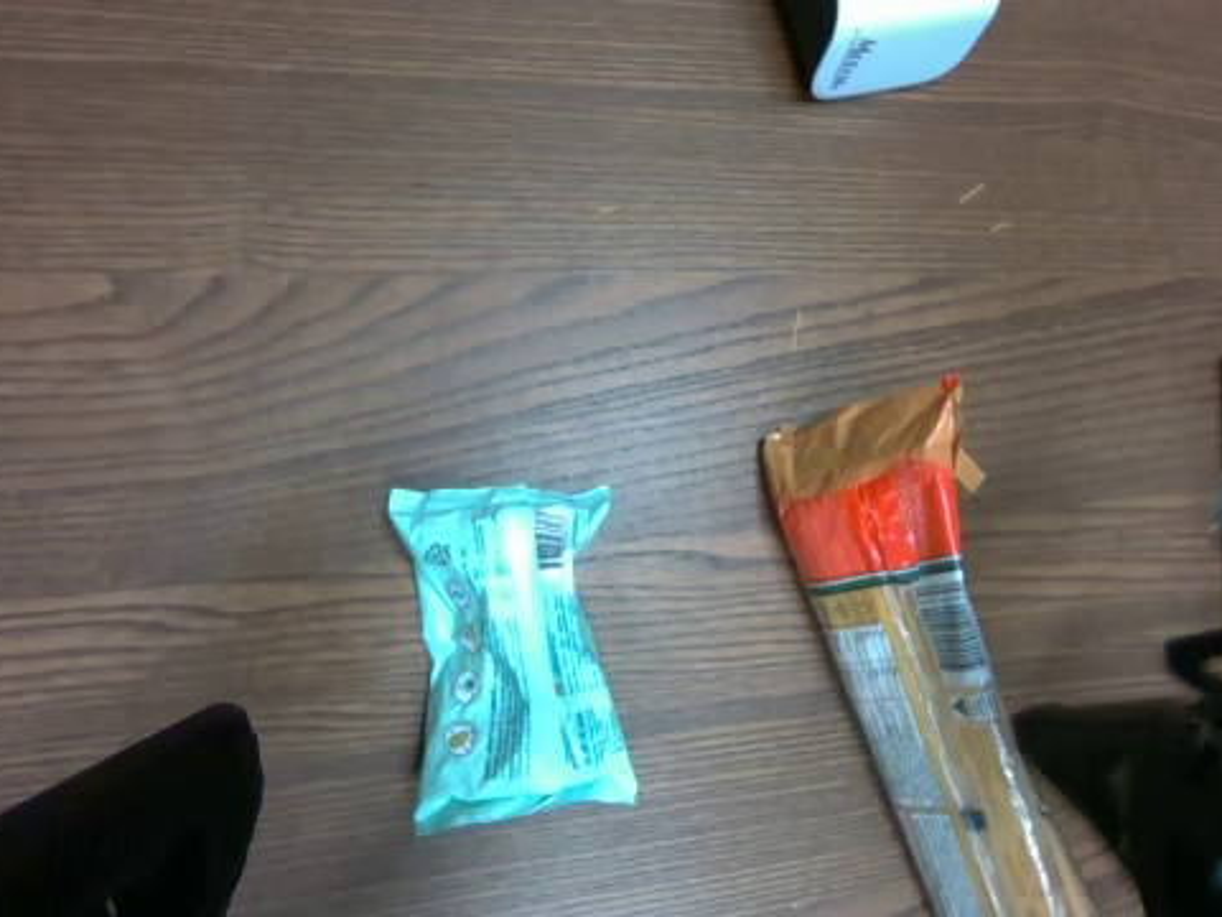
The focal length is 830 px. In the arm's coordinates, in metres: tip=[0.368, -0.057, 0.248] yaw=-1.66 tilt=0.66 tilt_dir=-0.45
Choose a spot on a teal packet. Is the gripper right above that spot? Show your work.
Teal packet: at (525, 737)
Where the gripper would land: (514, 641)
Offset right in the picture ≈ 0.005 m
Offset up in the picture ≈ -0.036 m
Picture right, in the arm's axes = (cos(yaw), sin(yaw)) = (cos(-1.66), sin(-1.66)) = (-0.089, -0.996)
Picture up, in the arm's axes = (-sin(yaw), cos(yaw)) = (0.996, -0.089)
Move = offset right · picture right + offset up · picture up = 0.005 · (-0.089, -0.996) + (-0.036) · (0.996, -0.089) = (-0.036, -0.002) m
Target = tip + move = (0.368, -0.057) + (-0.036, -0.002) = (0.332, -0.059) m
Length of the move = √((-0.036)² + (-0.002)²) = 0.036 m
Lined up (within 0.02 m)? 0.036 ≥ 0.02, so no
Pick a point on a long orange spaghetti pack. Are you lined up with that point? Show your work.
Long orange spaghetti pack: at (864, 469)
Where the gripper would land: (514, 641)
Offset right in the picture ≈ 0.131 m
Offset up in the picture ≈ 0.067 m
Picture right, in the arm's axes = (cos(yaw), sin(yaw)) = (cos(-1.66), sin(-1.66)) = (-0.089, -0.996)
Picture up, in the arm's axes = (-sin(yaw), cos(yaw)) = (0.996, -0.089)
Move = offset right · picture right + offset up · picture up = 0.131 · (-0.089, -0.996) + 0.067 · (0.996, -0.089) = (0.055, -0.136) m
Target = tip + move = (0.368, -0.057) + (0.055, -0.136) = (0.423, -0.193) m
Length of the move = √(0.055² + (-0.136)²) = 0.147 m
Lined up (within 0.02 m)? 0.147 ≥ 0.02, so no
